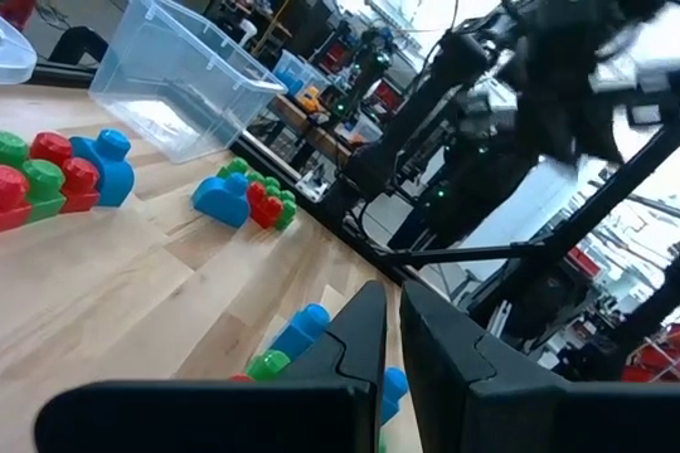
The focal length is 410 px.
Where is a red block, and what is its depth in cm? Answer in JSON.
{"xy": [81, 171], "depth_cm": 32.1}
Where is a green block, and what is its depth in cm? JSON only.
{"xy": [44, 175], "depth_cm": 28.9}
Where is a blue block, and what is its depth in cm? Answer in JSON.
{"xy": [106, 150], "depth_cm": 35.8}
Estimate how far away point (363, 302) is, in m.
0.091
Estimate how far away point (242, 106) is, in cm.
57.2
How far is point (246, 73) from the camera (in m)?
0.712
